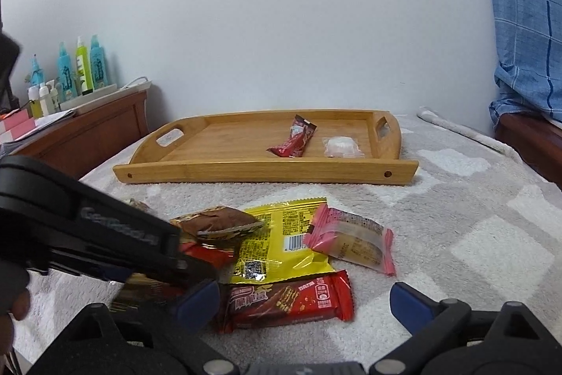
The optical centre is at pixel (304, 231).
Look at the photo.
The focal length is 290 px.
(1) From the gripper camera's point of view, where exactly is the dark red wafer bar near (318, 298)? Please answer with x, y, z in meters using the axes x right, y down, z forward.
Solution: 0.008, 0.054, 0.177
